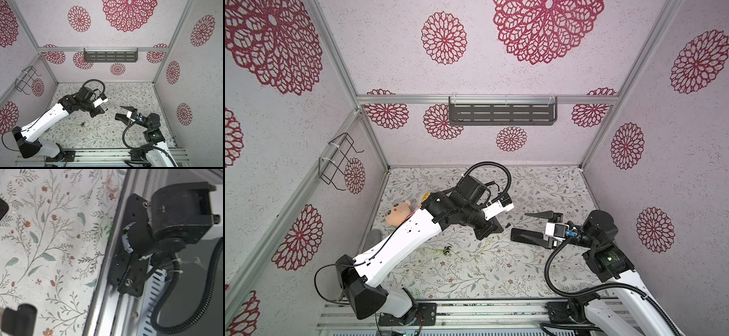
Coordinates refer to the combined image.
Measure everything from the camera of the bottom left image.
The camera sees the spot at (x=63, y=252) at a depth of 40.8 centimeters.
In camera coordinates, the spot at (x=135, y=202) has a depth of 52.2 centimeters.
A straight line from the spot at (x=194, y=218) to the spot at (x=59, y=191) would be 22.1 centimeters long.
From the lens, the spot at (x=74, y=284) is about 40.5 centimeters away.
The z-distance from the camera to the spot at (x=49, y=323) is 36.0 centimeters.
From the look of it, the spot at (x=194, y=218) is 38.1 centimeters from the camera.
The depth of the spot at (x=1, y=190) is 37.2 centimeters.
From where the picture was taken, the spot at (x=59, y=191) is about 43.7 centimeters away.
